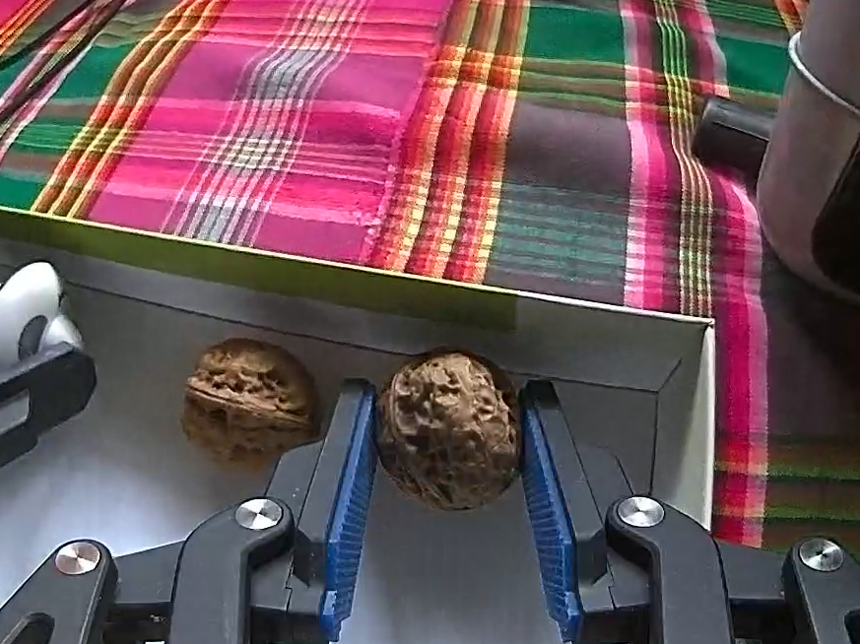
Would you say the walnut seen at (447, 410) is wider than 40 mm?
No

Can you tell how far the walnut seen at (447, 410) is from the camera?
102 mm

